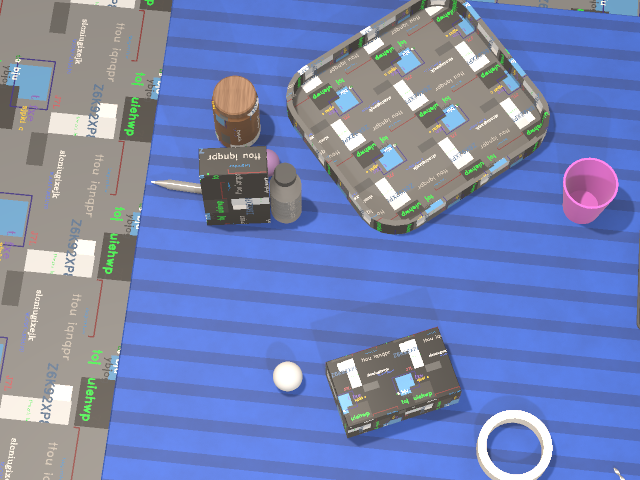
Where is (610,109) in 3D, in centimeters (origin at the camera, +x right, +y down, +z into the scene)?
(41.6, -18.7, 246.5)

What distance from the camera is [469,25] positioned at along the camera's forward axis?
8.226 ft

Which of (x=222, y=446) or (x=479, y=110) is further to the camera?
(x=479, y=110)

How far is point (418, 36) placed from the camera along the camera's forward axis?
2501 millimetres

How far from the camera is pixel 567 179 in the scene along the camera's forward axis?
2.356 meters

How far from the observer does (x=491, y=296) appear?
2366mm

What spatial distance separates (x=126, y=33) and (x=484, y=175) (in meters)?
1.191

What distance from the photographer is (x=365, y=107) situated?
96.90 inches

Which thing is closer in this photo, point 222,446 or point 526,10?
point 222,446

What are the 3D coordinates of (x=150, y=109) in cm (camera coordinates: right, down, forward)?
(-32.6, -25.1, 330.8)

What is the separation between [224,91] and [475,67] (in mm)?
386

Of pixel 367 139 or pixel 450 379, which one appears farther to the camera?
pixel 367 139

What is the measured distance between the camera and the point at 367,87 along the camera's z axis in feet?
8.111

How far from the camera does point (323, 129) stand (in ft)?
8.035

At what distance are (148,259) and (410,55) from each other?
1.587 feet

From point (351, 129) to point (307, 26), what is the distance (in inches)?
6.97

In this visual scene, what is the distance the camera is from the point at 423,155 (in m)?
2.436
